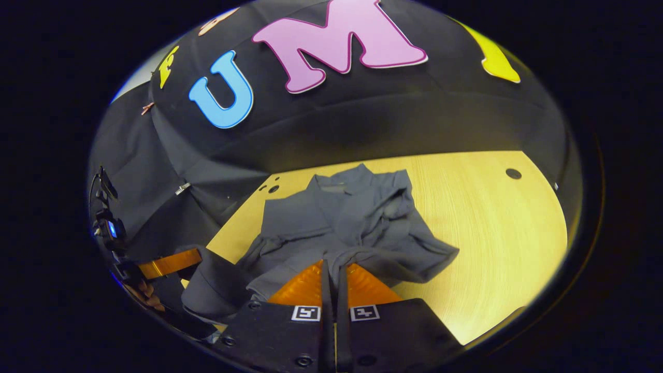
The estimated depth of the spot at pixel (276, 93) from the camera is 0.390 m.
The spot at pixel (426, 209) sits 0.322 m from the camera.
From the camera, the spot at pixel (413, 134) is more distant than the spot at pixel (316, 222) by 0.072 m.
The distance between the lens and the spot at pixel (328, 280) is 0.104 m.
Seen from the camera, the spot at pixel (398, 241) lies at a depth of 0.259 m.
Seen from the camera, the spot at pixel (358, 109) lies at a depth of 0.391 m.
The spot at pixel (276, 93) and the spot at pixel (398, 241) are 0.526 m apart.
